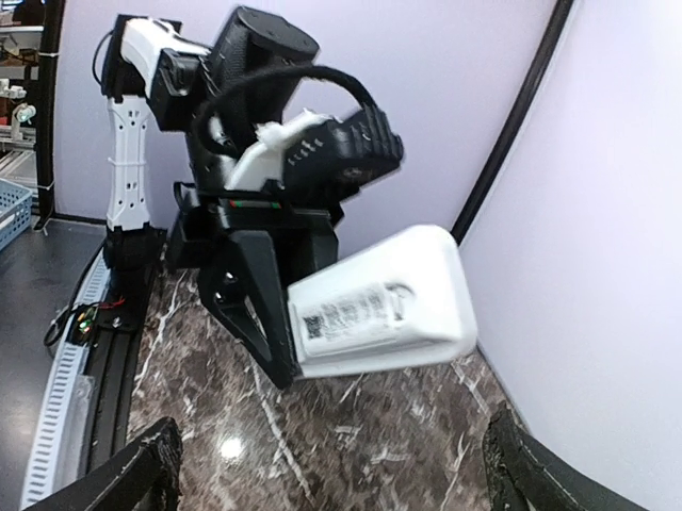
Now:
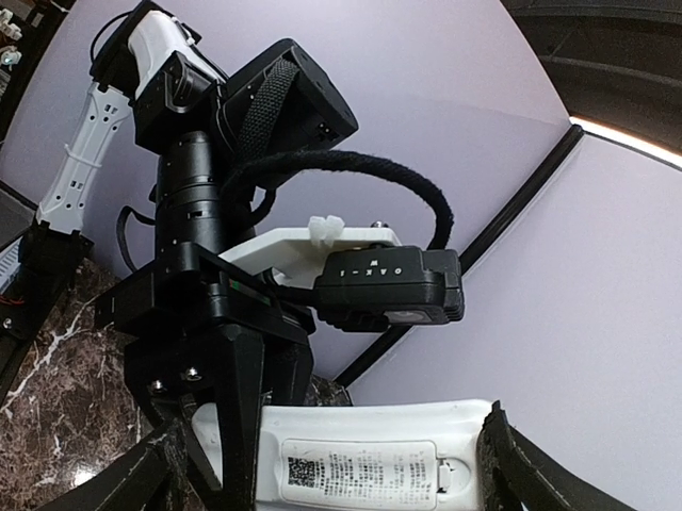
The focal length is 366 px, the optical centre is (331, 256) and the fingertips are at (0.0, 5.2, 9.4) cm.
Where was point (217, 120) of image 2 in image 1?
[210, 89]
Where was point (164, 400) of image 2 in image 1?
[226, 306]
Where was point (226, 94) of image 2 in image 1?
[211, 65]
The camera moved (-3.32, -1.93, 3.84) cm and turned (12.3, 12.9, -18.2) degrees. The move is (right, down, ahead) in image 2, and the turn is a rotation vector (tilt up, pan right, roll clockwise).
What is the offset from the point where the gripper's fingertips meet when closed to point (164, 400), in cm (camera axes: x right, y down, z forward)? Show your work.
In image 1: (226, 306)
Lens distortion: too large to triangulate
Estimated depth ≈ 13.2 cm
Right of the camera ≈ -6.9 cm
Down from the camera ≈ 6.0 cm
From the fingertips = (right, down, depth) - fingertips = (-6.9, 6.0, 13.2) - (0.0, 5.2, 9.4) = (-6.9, 0.8, 3.8) cm
Between the fingers? no
